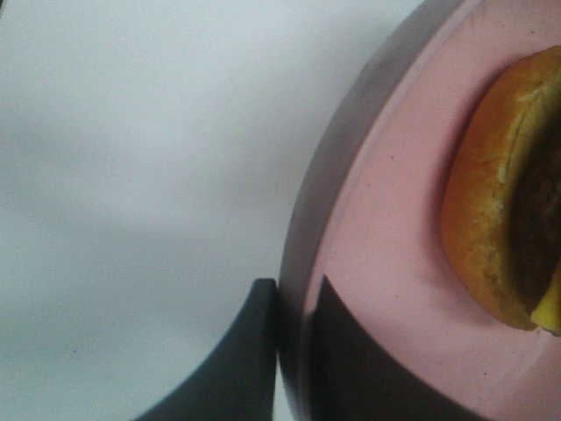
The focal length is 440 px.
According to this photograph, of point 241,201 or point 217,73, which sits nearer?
point 217,73

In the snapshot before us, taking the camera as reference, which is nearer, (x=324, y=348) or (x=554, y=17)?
(x=324, y=348)

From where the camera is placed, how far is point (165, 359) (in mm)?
244

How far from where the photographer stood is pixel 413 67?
0.083 meters

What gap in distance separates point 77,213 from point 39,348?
7.1 centimetres

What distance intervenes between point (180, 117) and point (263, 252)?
9.1 cm

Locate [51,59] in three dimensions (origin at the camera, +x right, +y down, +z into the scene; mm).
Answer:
(-87, -51, 166)

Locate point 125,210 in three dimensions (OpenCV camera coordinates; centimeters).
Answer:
(-7.2, 0.8, 20.2)

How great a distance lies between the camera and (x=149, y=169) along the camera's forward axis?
0.200m

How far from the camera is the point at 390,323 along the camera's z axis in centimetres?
13.9

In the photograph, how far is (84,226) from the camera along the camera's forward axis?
196mm

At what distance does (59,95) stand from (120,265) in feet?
0.272

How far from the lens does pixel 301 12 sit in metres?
0.204

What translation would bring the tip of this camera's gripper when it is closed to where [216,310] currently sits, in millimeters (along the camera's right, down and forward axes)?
(-37, 35, 128)

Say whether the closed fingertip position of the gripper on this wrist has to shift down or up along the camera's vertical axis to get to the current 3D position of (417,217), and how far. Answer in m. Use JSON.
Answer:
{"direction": "up", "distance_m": 0.024}

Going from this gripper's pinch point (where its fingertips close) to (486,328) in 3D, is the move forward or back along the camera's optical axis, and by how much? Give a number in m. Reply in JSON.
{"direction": "forward", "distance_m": 0.038}

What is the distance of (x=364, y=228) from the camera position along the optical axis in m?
0.125

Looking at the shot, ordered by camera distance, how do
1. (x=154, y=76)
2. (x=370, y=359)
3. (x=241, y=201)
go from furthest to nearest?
1. (x=241, y=201)
2. (x=154, y=76)
3. (x=370, y=359)

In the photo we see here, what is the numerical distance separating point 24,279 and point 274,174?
0.409ft

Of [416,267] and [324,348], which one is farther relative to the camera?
[416,267]

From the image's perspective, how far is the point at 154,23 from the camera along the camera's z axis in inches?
7.00

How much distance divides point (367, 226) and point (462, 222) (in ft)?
0.104

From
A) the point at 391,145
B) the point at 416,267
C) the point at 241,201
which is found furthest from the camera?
the point at 241,201

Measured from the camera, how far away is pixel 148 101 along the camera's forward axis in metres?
0.188

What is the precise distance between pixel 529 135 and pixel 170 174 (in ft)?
0.480

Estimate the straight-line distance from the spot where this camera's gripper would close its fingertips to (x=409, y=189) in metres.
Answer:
0.052

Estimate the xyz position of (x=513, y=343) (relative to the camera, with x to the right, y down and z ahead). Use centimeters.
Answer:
(8.6, 5.5, 16.4)
